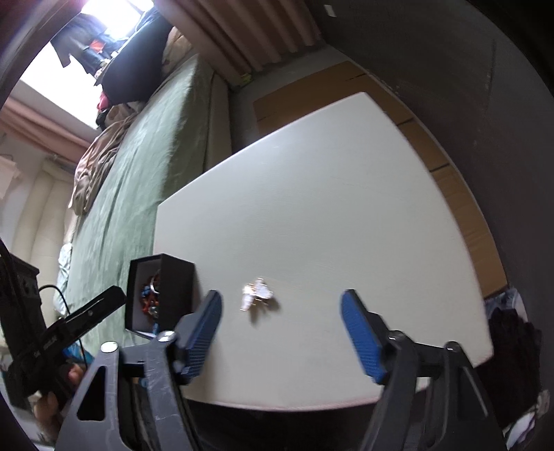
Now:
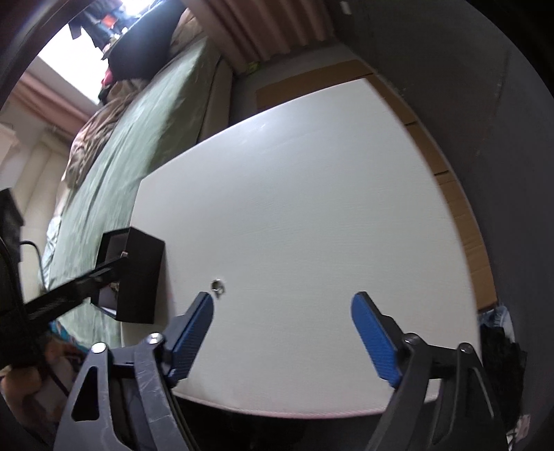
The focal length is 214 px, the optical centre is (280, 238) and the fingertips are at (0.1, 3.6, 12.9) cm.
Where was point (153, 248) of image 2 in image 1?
[184, 271]
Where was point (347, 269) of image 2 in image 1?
[359, 274]
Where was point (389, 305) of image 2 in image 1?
[394, 302]
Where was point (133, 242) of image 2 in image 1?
[166, 268]
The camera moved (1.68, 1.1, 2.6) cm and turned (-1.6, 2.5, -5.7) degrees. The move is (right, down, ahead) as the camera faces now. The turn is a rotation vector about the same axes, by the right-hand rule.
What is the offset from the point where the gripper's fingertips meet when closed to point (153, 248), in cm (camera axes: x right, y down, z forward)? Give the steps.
In image 1: (184, 271)
Lens distortion: too large to triangulate
Estimated depth ≈ 24.1 cm
Right of the camera ≈ -16.3 cm
Down from the camera ≈ 1.2 cm
From the fingertips = (right, down, depth) - fingertips = (-16.3, 1.2, 24.1) - (0.1, 3.6, 12.9) = (-16.4, -2.4, 11.2) cm
Between the fingers? no
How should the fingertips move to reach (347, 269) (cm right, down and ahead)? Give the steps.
In image 1: (359, 274)
Lens distortion: small
Without the rotation = (359, 274) rotated by (1.6, -2.5, 5.7) degrees = (345, 274)
Shift in y = 274 - 269 = 5 px, too small to triangulate
Estimated depth ≈ 15.9 cm
Right of the camera ≈ 5.2 cm
Down from the camera ≈ 2.4 cm
From the fingertips = (right, down, depth) - fingertips = (5.2, 2.4, 15.9) - (0.1, 3.6, 12.9) = (5.1, -1.2, 3.0) cm
Between the fingers? no
